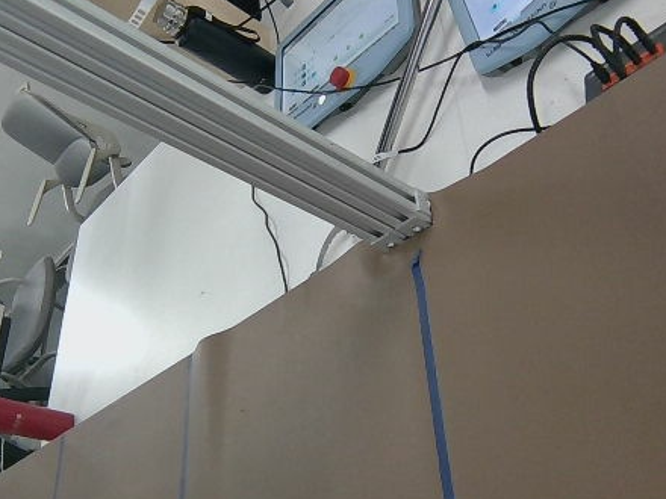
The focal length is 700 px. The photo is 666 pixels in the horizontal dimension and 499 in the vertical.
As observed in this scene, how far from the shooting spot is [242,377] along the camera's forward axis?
0.804 meters

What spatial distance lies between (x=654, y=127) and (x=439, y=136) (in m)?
0.356

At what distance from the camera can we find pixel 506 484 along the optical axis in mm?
500

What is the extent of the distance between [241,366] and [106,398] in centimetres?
62.0

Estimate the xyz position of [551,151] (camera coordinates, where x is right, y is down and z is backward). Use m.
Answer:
(0.176, -0.079, -0.574)

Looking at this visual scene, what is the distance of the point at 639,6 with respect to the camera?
0.687 meters

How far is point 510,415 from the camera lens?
517 millimetres

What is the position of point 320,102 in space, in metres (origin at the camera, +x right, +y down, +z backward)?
(-0.019, -0.215, -1.030)

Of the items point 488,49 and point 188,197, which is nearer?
point 488,49

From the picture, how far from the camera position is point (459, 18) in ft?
2.786

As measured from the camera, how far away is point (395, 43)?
3.069ft

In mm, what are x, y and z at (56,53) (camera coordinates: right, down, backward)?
(-182, -129, -461)

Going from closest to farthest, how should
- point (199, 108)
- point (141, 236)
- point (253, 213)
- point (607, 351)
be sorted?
point (607, 351) < point (199, 108) < point (253, 213) < point (141, 236)

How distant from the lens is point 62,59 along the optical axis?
46.5cm

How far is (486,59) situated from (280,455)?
18.96 inches

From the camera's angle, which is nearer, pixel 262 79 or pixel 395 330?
pixel 395 330

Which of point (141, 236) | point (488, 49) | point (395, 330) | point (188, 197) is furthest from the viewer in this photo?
point (141, 236)

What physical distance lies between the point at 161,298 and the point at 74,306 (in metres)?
0.455

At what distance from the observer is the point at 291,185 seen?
586 mm

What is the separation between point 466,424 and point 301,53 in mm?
757

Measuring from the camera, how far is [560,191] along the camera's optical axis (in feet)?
1.817

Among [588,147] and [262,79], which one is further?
[262,79]

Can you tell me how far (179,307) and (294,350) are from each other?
1.739 ft
